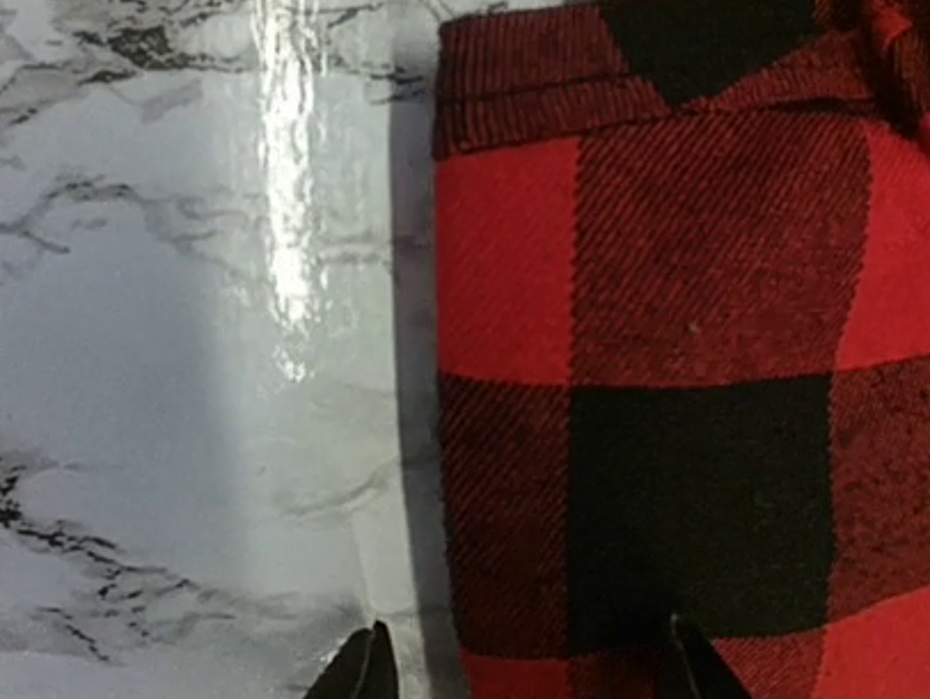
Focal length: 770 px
Looking at this frame, should the TCP go left to align with the plaid cloth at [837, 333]?
No.
How far must the jaws travel forward to reach the level of the plaid cloth? Answer in mm. A rough figure will do. Use a full sentence.
Along where the gripper points, the separation between its tips and the plaid cloth is 20 millimeters.
Using the camera on my hand, how far up or down is the plaid cloth from where I point? Answer in mm. A rough figure will do. Use a full sentence.
The TCP, moving up or down in the tool frame to center on the plaid cloth, needs to go 39 millimeters up.
